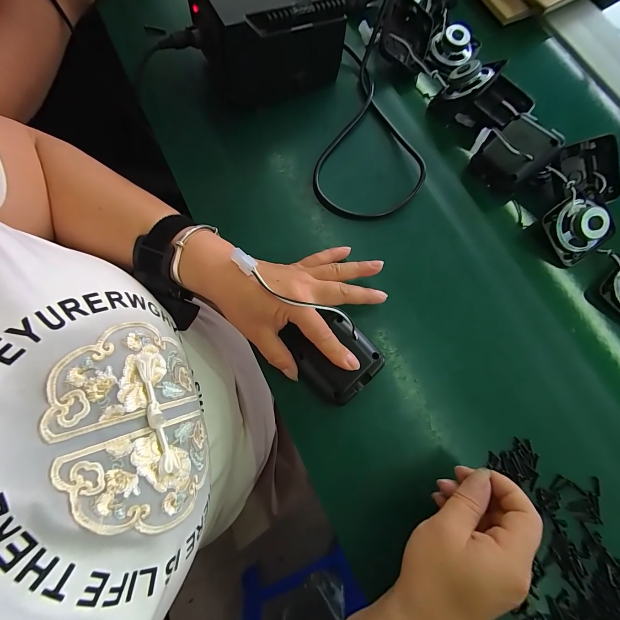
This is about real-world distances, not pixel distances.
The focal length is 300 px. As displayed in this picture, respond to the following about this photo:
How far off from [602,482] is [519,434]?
77mm

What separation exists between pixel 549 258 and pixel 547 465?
0.215 meters

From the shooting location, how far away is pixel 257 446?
15.31 inches

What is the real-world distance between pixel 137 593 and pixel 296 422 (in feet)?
0.521

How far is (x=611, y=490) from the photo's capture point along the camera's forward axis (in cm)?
27.0

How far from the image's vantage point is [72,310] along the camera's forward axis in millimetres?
186

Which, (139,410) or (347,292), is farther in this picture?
(347,292)

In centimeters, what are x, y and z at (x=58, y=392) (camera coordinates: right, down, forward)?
(-14.2, 4.7, 17.2)

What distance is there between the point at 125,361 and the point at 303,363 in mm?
137

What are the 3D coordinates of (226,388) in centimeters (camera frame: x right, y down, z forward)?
(-9.3, 8.7, 33.7)

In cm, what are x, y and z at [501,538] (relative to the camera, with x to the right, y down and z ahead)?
(12.5, 14.9, 19.8)

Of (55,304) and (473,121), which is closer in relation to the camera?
(55,304)

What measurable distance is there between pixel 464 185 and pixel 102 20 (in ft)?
1.777

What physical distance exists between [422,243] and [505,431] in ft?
0.661

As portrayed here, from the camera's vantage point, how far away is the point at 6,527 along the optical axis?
139mm

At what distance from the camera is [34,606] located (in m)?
0.137

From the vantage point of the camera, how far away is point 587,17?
0.449 metres

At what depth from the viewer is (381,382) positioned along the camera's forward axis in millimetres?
301

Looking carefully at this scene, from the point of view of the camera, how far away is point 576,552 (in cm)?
25.8

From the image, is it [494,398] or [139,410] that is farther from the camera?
[494,398]

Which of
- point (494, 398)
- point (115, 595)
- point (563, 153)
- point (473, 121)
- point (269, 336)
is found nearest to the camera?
point (115, 595)

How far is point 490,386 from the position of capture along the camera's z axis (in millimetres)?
301

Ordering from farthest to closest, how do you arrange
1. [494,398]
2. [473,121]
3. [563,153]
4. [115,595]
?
[473,121] → [563,153] → [494,398] → [115,595]
